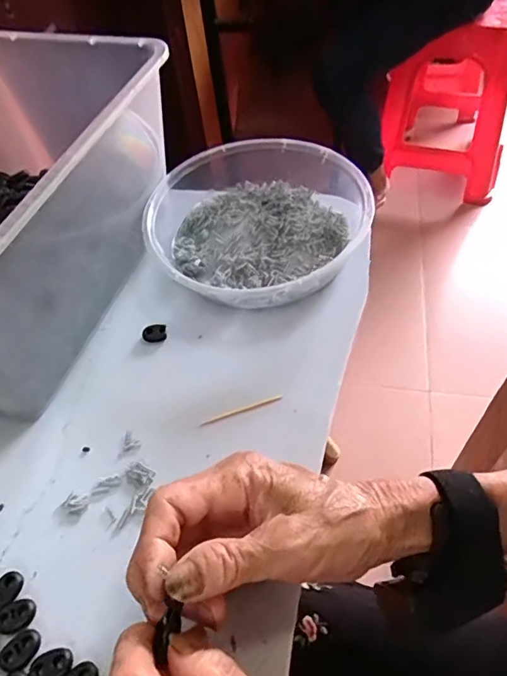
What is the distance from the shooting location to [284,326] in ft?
1.254

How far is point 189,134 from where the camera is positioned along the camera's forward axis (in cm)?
158.1

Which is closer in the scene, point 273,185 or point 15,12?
point 273,185

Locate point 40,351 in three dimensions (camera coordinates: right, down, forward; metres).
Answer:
(-0.144, 0.009, 0.332)

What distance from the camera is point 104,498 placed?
1.022 ft

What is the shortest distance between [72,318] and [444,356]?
221.6 cm

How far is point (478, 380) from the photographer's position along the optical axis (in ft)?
7.715

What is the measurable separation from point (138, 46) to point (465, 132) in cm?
216.1

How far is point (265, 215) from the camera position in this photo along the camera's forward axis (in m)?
0.452

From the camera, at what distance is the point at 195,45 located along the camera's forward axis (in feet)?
4.594

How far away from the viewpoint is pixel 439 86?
1889mm

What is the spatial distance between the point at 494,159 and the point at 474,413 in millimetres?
1000

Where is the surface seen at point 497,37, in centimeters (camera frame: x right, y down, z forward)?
(66.6, -81.9, 133.7)

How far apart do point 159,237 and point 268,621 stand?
31.2cm

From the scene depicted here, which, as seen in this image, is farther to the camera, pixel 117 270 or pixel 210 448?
pixel 117 270

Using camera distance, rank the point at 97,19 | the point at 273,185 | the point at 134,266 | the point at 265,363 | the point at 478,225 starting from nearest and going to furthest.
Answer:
the point at 265,363, the point at 134,266, the point at 273,185, the point at 97,19, the point at 478,225

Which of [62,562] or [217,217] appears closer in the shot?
[62,562]

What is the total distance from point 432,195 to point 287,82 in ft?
2.154

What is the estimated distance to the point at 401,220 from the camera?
1.739 m

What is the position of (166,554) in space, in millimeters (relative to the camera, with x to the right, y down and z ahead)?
(-39, 96, 217)

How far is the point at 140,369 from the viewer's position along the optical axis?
37.2cm

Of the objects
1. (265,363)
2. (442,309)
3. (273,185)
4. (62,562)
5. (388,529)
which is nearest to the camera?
(388,529)

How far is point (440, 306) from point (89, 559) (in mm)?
2019
